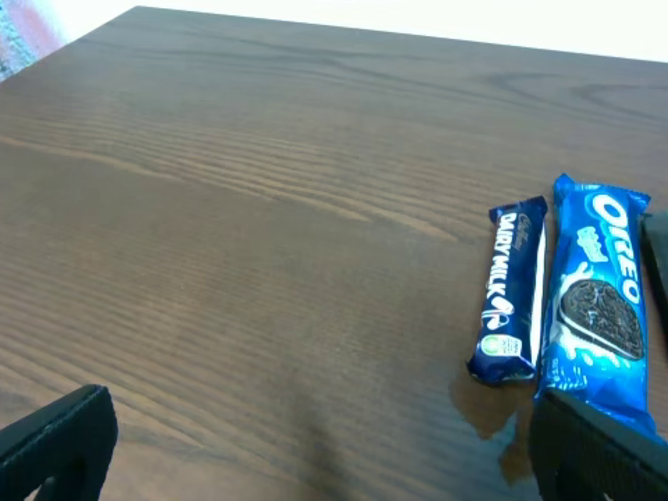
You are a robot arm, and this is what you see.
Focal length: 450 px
Query: What distance is the point at x=567, y=262 from the camera at?
Result: 25.3 cm
Query: Estimate the camera's range to the point at x=408, y=426.
Result: 22.6 cm
Query: Can you estimate how far the point at x=408, y=426 is from the point at x=137, y=198?
Result: 26.1 cm
Query: Checking: how far is the point at x=192, y=323 from my camera right now?
Result: 26.7 cm
